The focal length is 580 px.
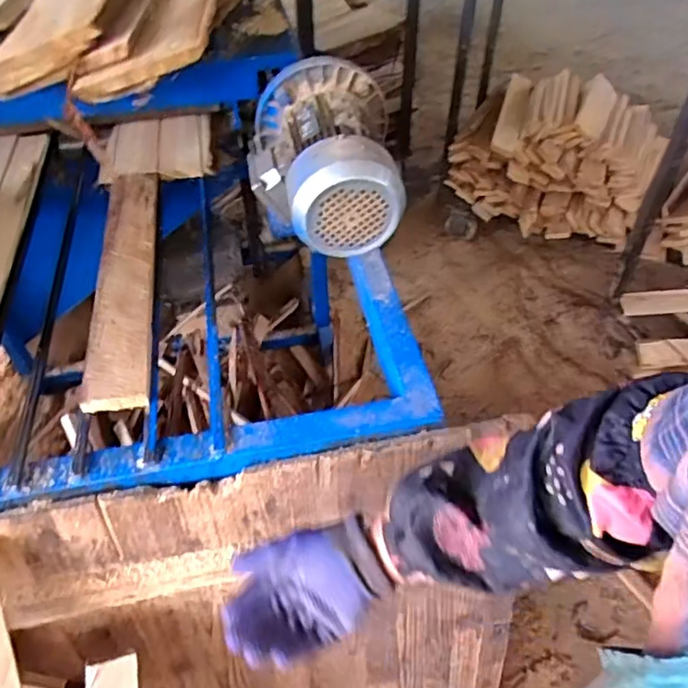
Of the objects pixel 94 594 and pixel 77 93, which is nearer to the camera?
pixel 94 594

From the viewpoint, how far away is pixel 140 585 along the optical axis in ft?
2.221

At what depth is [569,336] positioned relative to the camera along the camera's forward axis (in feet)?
6.059

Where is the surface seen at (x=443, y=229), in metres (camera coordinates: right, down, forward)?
(0.375, -0.441, 2.201)

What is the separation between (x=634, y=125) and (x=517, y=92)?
43.1 cm

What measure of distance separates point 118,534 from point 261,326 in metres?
1.028

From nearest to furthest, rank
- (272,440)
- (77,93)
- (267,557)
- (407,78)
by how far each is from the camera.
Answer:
(267,557)
(272,440)
(77,93)
(407,78)

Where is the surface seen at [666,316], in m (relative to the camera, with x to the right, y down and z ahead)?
(0.946, -0.084, 1.722)

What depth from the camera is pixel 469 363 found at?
176.0 centimetres

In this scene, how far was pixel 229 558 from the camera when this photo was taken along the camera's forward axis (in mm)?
689

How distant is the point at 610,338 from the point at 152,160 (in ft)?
4.315

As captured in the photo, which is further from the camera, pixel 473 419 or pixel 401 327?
pixel 473 419

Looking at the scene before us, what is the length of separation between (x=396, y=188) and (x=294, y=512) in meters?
0.400

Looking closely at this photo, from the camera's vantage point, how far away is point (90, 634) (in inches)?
28.98

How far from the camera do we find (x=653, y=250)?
1.833 metres

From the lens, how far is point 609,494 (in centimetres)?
37.4

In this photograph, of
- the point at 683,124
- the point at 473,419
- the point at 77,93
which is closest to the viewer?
the point at 77,93

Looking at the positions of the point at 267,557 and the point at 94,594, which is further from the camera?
the point at 94,594

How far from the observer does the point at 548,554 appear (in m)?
0.425

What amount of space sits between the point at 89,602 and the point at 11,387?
3.535 ft

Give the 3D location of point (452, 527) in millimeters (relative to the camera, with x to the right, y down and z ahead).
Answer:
(85, 144, 469)

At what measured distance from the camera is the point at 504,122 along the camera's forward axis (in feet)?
5.865

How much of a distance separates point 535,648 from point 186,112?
4.200 ft
